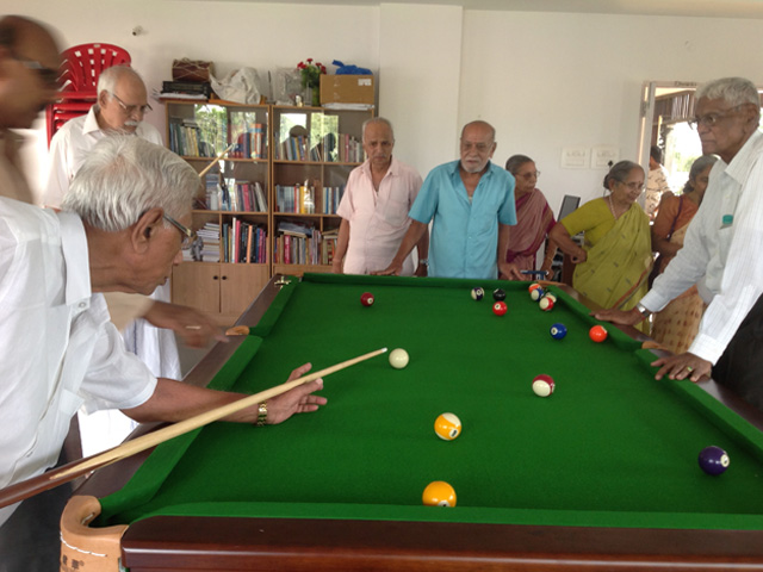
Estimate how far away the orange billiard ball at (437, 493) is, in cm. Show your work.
Endpoints: (421, 496), (456, 496)
Actual size: about 5.9 cm
Size in the image = 456 - 421 = 35 px
Focal length: about 610 px
Distance = focal length * actual size / size in the image = 610 * 5.9 / 35 = 102.8 cm
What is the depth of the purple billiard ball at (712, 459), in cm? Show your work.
Endpoints: (697, 460), (730, 460)
Actual size: about 6.3 cm
Size in the image = 730 - 697 = 33 px
Distance = focal length * actual size / size in the image = 610 * 6.3 / 33 = 116.5 cm
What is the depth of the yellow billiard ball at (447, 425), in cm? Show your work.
Endpoints: (447, 412), (447, 441)
Actual size: about 6.1 cm
Size in the image = 441 - 412 = 29 px
Distance = focal length * actual size / size in the image = 610 * 6.1 / 29 = 128.3 cm
